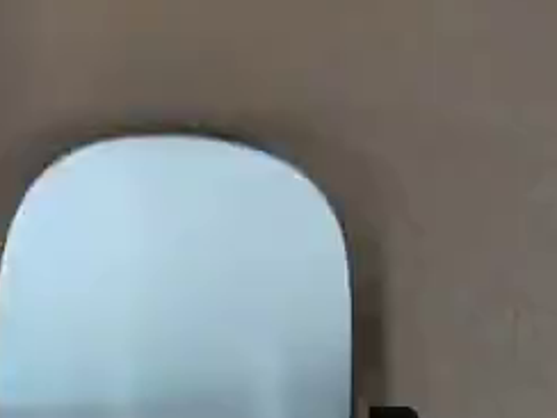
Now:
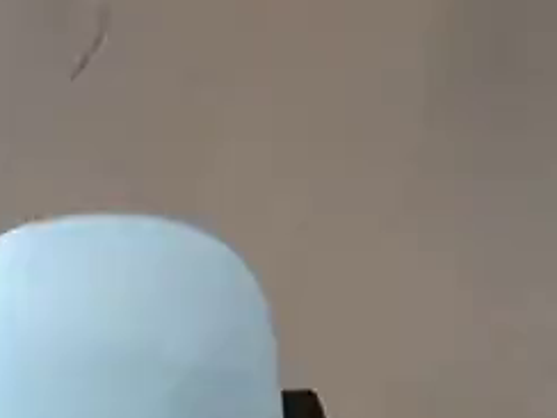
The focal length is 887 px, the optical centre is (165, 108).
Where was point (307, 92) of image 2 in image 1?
out of view
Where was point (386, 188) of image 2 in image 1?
out of view
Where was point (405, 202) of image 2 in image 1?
out of view
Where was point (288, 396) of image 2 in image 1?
on the gripper
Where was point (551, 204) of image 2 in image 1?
out of view
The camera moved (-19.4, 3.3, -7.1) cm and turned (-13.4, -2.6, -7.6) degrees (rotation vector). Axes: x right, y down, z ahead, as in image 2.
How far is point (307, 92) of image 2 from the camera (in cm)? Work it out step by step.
Match in image 1: out of view, so can't triangulate
Depth by eye: about 25.6 cm
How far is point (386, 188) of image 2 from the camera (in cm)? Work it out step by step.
Match in image 1: out of view, so can't triangulate
Depth by eye: about 26.1 cm
